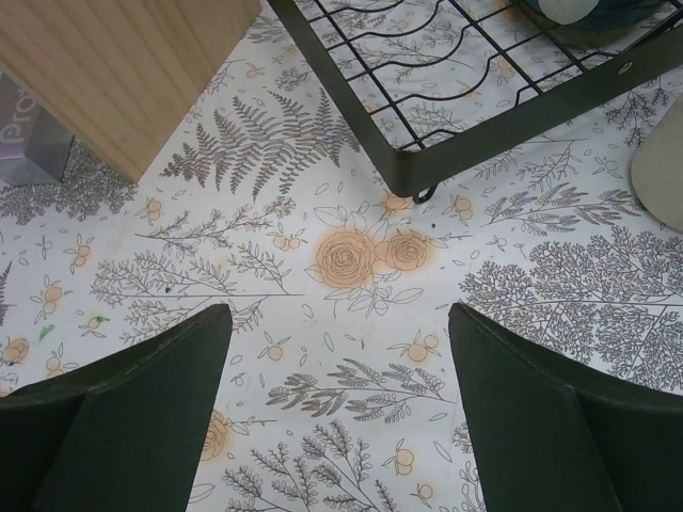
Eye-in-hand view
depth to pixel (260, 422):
253 millimeters
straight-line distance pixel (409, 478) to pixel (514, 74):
297 millimeters
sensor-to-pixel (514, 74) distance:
321 millimeters
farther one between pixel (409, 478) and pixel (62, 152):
pixel (62, 152)
